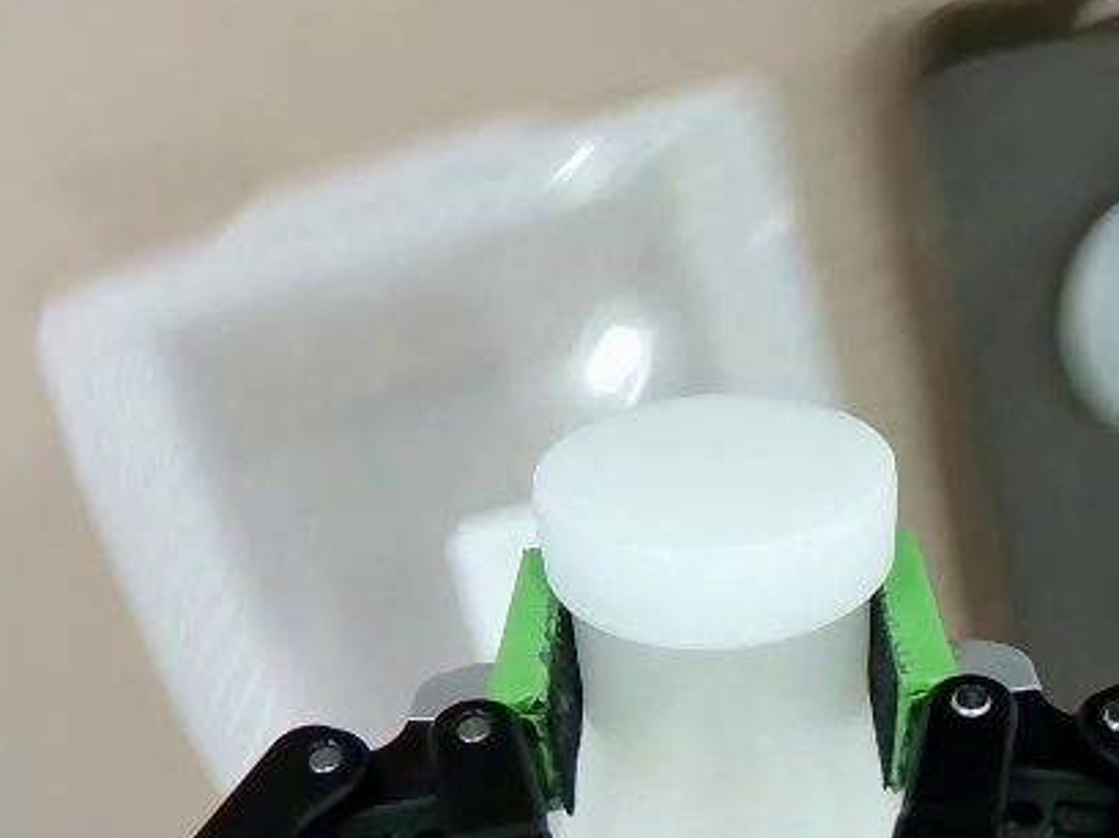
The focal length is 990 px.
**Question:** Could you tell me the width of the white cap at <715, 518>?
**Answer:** 4.8 centimeters

